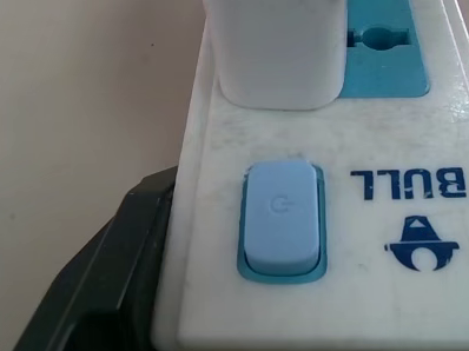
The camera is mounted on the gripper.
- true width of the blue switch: 13 millimetres
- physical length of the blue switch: 19 millimetres
